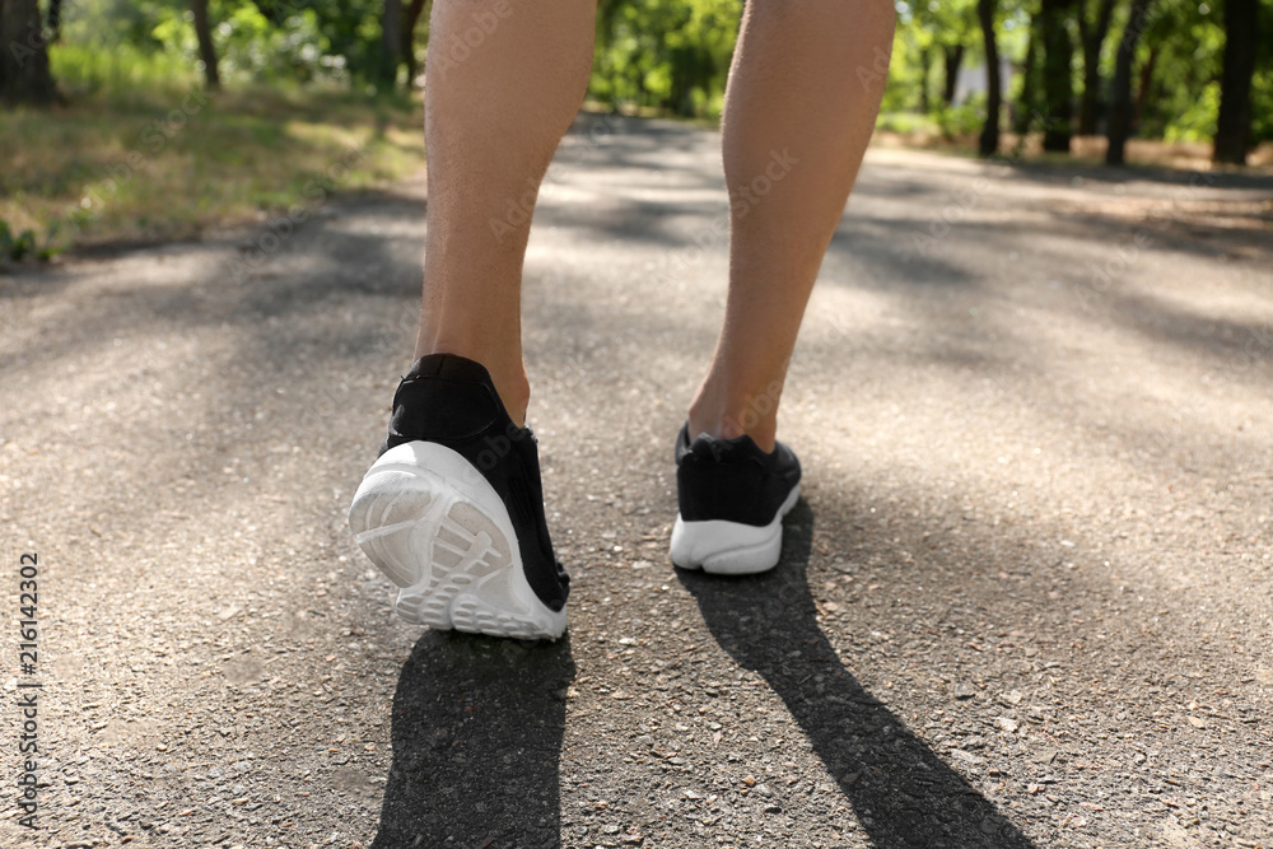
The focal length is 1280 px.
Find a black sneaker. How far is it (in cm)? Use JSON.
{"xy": [461, 509], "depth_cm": 80.4}
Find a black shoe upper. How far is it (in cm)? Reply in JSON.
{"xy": [485, 446], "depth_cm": 83.5}
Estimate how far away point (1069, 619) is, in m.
0.975
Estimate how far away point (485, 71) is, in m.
0.823
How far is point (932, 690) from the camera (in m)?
0.878
